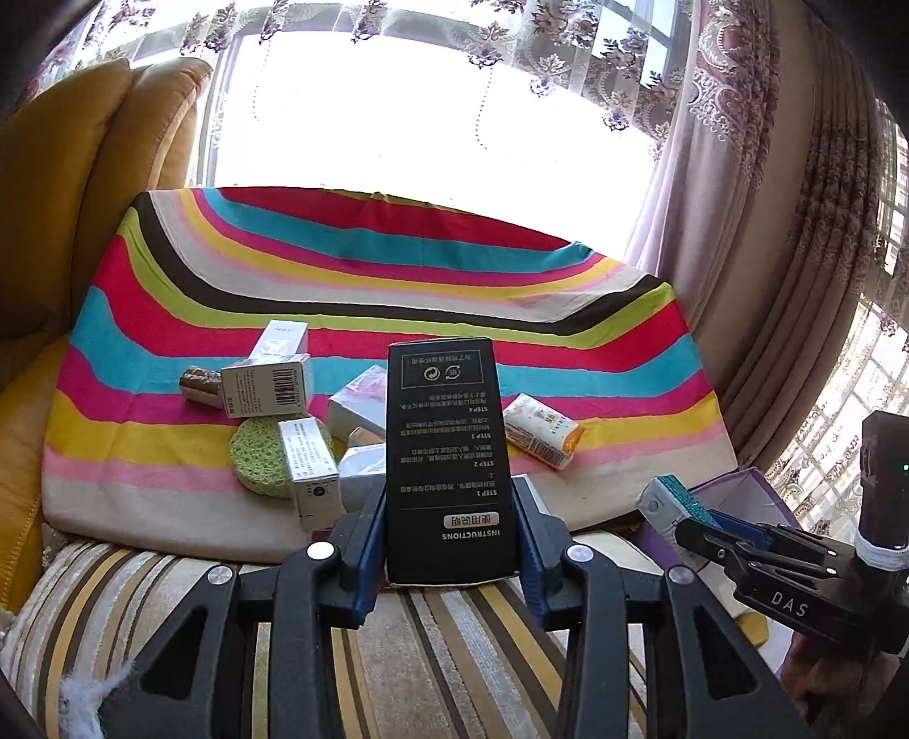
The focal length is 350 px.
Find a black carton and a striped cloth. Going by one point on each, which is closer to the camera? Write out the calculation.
Black carton: pixel (449, 514), depth ≈ 9.8 cm
Striped cloth: pixel (440, 663), depth ≈ 12.2 cm
Compare the depths: 9.8 < 12.2
Closer: black carton
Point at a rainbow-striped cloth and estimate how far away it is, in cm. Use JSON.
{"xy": [588, 335], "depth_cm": 57.4}
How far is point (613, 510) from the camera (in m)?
0.27
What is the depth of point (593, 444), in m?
0.34
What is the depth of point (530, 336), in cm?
53.1
